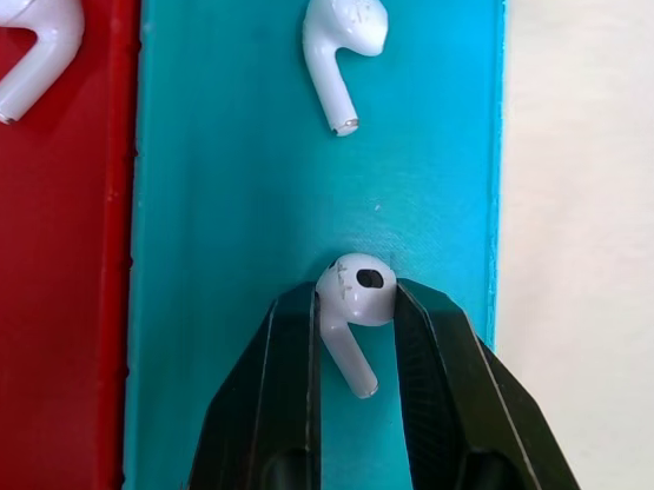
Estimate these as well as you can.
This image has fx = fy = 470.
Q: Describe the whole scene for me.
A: A black two-jaw gripper is closed around a white earbud over a blue-green surface. Another white earbud lies further up on the same surface, and part of a third is on a red surface at the left. A pale, plain surface runs down the right side.
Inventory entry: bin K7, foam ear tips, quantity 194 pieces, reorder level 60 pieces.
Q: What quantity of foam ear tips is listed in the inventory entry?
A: The entry lists 194 pieces of foam ear tips.
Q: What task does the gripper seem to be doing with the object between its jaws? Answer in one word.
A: Grasping
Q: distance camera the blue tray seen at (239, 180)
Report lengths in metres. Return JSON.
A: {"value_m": 0.103}
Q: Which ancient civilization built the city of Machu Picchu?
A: Machu Picchu was built by the Inca.
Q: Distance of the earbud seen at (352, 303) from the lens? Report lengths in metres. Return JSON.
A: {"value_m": 0.090}
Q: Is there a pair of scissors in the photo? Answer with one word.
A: No
